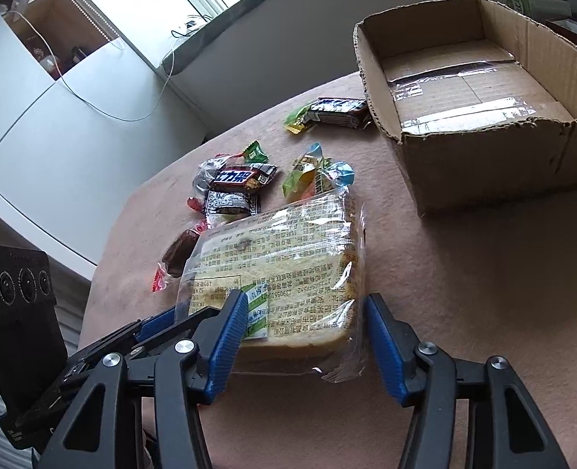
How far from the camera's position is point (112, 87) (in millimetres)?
531

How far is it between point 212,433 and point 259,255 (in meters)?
0.130

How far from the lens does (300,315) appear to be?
106mm

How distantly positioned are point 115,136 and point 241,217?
0.589 meters

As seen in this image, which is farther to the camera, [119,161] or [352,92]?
[119,161]

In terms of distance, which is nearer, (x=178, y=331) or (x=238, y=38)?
(x=178, y=331)

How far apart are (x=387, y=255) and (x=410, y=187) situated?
0.137ft

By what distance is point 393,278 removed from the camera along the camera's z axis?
13.0 centimetres

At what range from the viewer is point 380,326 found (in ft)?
0.296

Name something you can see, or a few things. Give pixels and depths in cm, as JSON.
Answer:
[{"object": "bagged bread", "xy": [284, 268], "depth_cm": 12.2}, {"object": "cardboard box", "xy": [490, 105], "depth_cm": 14.1}]

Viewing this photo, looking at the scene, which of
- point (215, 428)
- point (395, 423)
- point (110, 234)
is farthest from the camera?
point (110, 234)

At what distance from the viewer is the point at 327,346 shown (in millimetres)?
95

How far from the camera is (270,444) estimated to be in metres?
0.112

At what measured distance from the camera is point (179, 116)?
0.760 metres

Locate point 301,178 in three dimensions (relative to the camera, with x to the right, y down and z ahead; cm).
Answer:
(1.0, -4.2, 19.0)

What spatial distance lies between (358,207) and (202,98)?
0.841m

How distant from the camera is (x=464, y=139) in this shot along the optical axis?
0.260 feet

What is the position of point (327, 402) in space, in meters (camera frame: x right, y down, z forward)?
(0.019, 0.087, 0.112)
